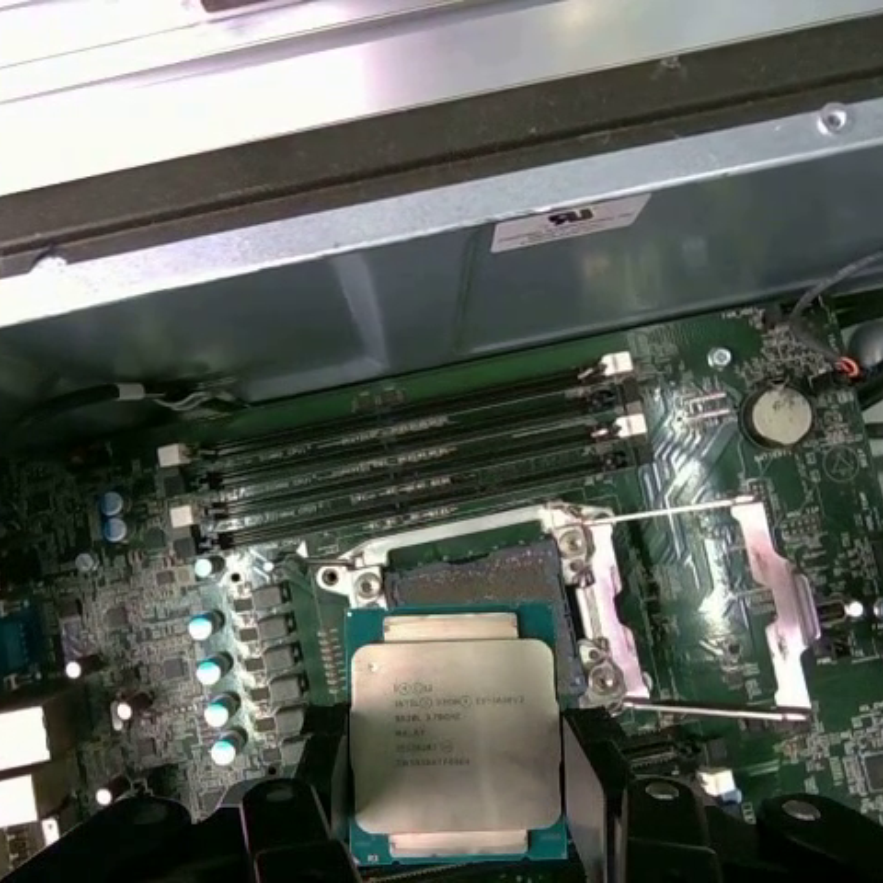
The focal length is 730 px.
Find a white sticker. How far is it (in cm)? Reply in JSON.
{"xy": [580, 225], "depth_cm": 14.3}
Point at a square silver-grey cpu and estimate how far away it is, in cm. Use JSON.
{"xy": [457, 718], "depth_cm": 14.5}
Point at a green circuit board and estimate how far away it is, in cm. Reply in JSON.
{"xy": [263, 492], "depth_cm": 24.9}
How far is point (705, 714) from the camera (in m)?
0.24
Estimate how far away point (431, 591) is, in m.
0.24
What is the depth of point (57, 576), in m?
0.25
